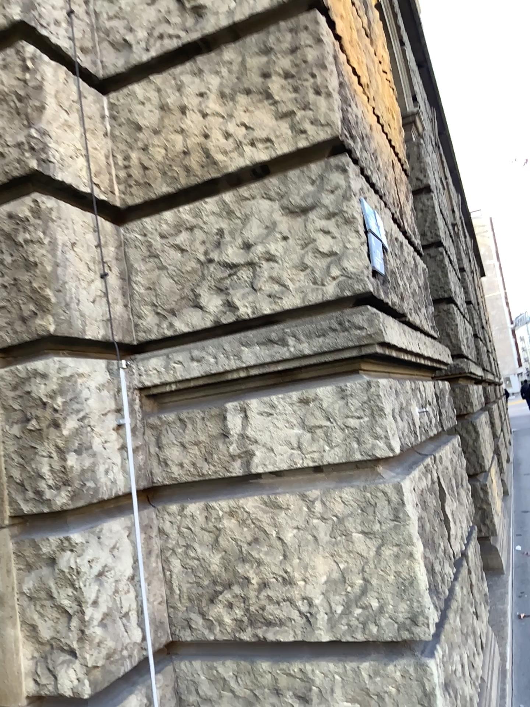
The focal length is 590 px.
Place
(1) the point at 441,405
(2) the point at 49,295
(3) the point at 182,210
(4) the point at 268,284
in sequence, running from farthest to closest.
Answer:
(1) the point at 441,405, (3) the point at 182,210, (4) the point at 268,284, (2) the point at 49,295

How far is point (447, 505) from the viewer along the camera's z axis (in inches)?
93.5

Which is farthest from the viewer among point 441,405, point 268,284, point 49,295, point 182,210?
point 441,405

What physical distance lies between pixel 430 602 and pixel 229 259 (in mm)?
1390

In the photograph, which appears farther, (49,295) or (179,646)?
(179,646)

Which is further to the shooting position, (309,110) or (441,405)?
(441,405)

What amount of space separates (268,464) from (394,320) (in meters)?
0.65

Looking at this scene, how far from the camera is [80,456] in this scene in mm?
1738

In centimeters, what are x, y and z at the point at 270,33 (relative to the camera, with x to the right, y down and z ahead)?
(2, -104, 196)

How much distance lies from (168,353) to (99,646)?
91 cm

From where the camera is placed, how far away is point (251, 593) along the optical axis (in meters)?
1.87

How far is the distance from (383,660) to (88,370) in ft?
4.07

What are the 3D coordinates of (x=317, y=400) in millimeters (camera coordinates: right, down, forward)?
(166, 169, 1817)

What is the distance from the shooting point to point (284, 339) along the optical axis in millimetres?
1853

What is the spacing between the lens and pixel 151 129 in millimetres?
2125

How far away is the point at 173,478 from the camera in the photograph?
2.01m

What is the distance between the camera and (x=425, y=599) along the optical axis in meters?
1.71

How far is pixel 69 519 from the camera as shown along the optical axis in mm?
1766

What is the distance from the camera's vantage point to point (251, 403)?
6.29 feet

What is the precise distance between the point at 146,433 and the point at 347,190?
1.06 meters

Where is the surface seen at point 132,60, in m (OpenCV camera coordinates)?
(-0.48, -1.05, 2.17)

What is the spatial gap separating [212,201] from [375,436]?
0.96 m

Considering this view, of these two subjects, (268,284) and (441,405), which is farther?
(441,405)
